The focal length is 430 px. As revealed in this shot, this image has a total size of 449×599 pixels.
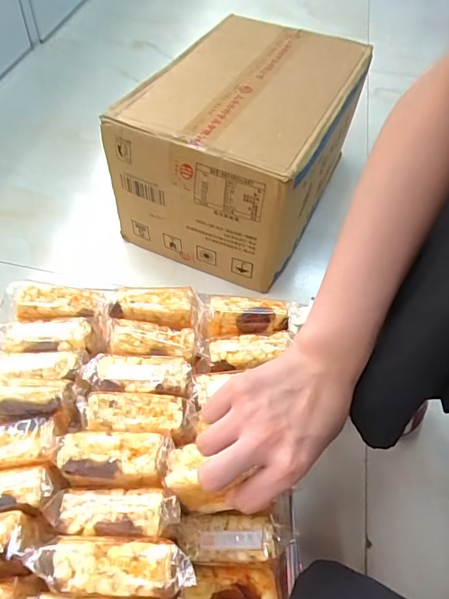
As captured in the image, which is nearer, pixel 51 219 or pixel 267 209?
pixel 267 209

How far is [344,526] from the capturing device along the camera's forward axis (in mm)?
450

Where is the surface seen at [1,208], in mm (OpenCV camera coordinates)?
(-369, -150, 715)

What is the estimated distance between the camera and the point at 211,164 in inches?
19.62

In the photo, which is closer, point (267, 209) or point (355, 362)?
point (355, 362)

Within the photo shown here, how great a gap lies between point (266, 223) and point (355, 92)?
26.8cm

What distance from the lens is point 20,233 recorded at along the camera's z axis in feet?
2.283

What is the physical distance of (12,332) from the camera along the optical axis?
39.3cm

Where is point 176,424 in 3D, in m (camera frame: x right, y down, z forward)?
(-0.039, 0.100, 0.346)

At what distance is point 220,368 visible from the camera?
0.381 meters

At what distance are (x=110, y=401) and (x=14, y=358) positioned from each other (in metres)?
0.104

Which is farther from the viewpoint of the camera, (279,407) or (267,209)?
(267,209)

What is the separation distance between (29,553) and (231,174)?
39.7 centimetres

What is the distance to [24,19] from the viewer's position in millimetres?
1031

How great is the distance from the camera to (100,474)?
31.6cm

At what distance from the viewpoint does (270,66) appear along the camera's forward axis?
637mm

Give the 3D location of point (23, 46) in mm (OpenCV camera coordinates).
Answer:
(-520, -654, 1117)

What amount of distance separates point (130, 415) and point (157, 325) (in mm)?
90

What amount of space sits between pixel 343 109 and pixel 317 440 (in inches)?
18.86

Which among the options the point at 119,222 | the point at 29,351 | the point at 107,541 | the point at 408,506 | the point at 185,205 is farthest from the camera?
the point at 119,222

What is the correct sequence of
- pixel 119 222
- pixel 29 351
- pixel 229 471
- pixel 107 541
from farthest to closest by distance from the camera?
pixel 119 222 → pixel 29 351 → pixel 107 541 → pixel 229 471

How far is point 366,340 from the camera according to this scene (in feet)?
0.988

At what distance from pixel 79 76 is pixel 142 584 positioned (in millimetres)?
1150
